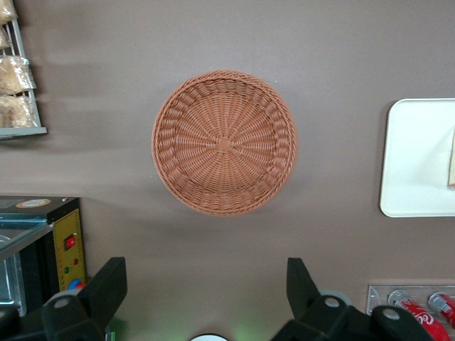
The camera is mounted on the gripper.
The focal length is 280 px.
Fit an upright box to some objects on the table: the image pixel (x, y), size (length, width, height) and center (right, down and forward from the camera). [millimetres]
round wicker basket: [224, 142], [286, 283, 55], [-7, -53, 585] mm

